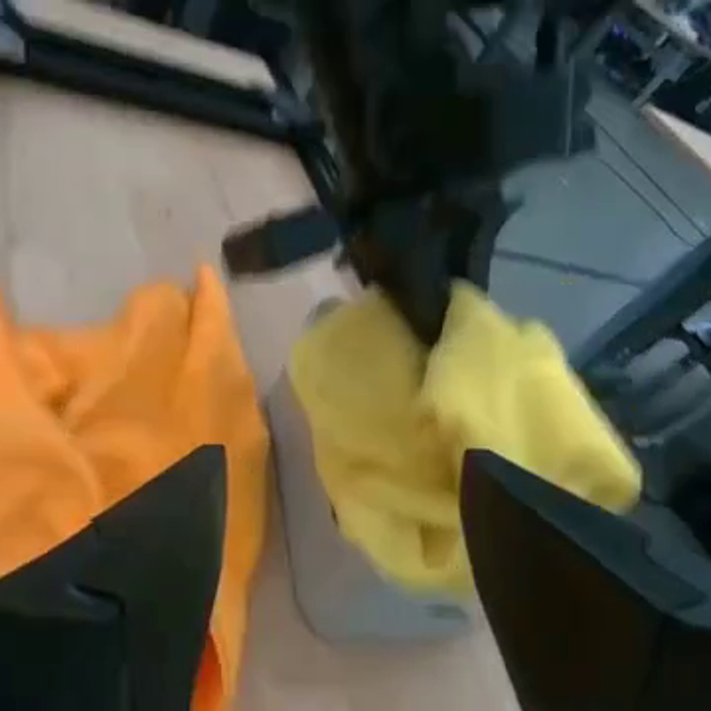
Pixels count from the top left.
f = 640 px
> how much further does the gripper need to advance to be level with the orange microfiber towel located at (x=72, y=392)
227 mm
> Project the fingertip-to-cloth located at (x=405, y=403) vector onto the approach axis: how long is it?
185 mm
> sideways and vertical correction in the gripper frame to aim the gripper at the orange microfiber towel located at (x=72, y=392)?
left: 129 mm; down: 84 mm
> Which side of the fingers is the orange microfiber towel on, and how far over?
left: 129 mm
